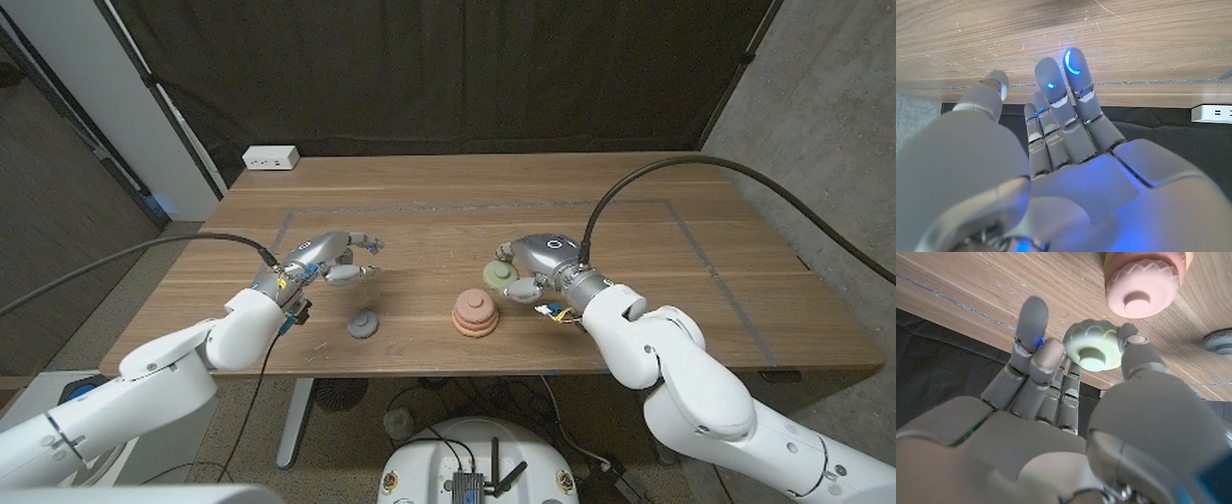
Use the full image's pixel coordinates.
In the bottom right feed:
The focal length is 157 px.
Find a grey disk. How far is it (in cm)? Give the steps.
Location: (1227, 340)
Endpoints: (1226, 328), (1230, 353)
Size in the image = √((1230 - 1226)² + (353 - 328)²) = 25 px
True size ≈ 4.5 cm
Depth = focal length · true size / size in the image = 157 · 4.5 / 25 = 28.3 cm
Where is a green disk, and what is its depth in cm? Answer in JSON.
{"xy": [1095, 346], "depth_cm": 13.0}
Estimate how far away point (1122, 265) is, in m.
0.166
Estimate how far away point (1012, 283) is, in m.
0.287
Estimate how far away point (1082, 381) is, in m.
0.870
